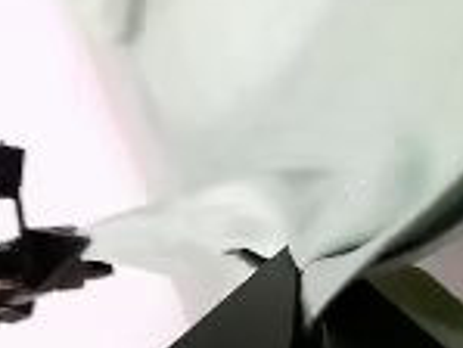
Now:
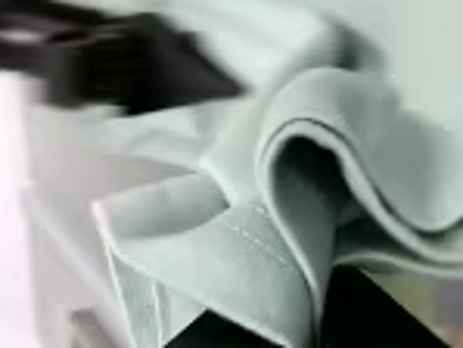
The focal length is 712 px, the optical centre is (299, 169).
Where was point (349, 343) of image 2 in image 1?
on the gripper
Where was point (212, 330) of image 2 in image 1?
on the gripper
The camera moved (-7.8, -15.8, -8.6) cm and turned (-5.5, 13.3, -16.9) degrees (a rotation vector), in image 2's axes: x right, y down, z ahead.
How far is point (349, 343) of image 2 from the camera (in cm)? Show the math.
Same point in image 1: it moves with the camera, so can't triangulate
Estimated depth ≈ 13.8 cm
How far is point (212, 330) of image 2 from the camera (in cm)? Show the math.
Same point in image 1: it moves with the camera, so can't triangulate
Estimated depth ≈ 14.0 cm
